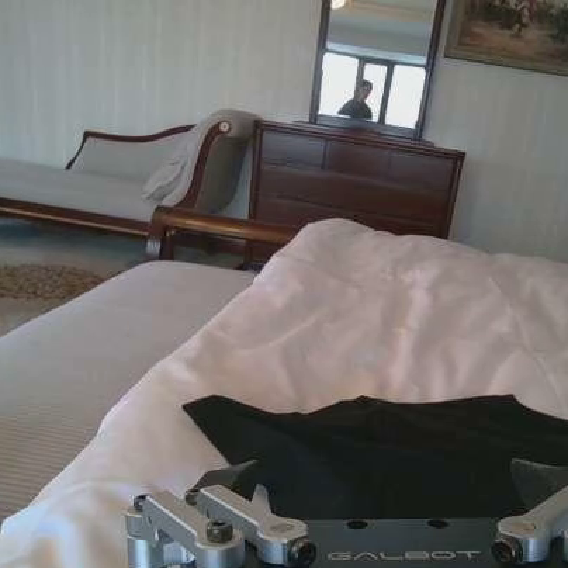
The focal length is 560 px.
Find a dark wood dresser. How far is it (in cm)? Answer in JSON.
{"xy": [315, 172], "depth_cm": 309.9}
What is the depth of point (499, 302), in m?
1.06
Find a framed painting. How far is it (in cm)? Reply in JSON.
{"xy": [518, 34], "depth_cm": 321.0}
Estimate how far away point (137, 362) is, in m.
1.00
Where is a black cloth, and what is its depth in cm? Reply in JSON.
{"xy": [364, 457], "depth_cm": 49.1}
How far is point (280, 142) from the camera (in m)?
3.06
